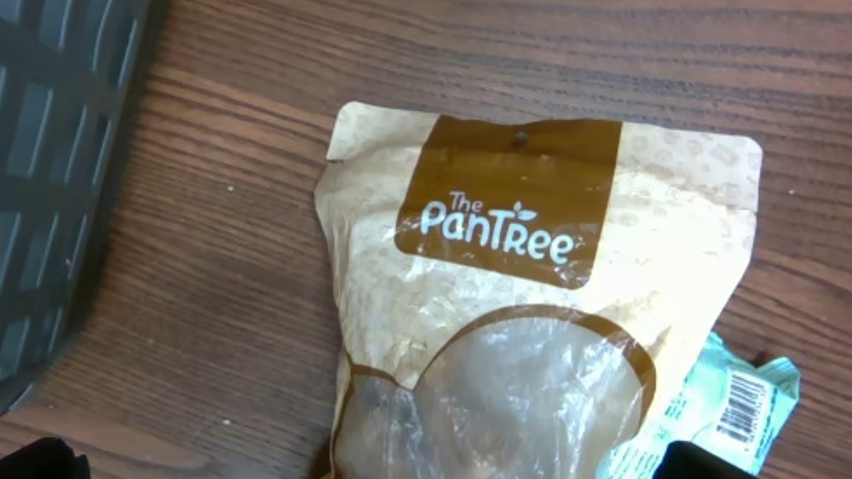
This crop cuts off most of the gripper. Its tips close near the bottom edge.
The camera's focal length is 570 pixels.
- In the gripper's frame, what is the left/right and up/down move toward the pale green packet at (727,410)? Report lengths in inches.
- Right by 5.7 inches and down by 2.7 inches.
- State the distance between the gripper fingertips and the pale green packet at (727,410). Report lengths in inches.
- About 7.5 inches.
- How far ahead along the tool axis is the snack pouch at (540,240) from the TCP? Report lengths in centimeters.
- About 10.9 centimeters.
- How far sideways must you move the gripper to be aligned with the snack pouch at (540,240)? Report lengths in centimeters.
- Right by 6.6 centimeters.
